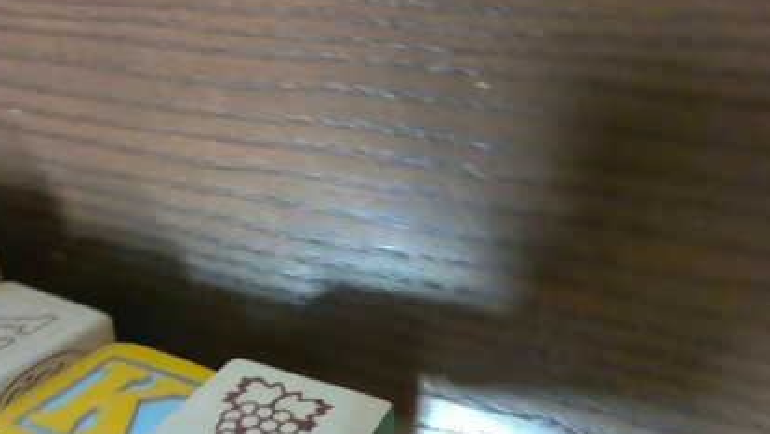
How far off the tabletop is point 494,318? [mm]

0

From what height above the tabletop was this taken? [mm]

105

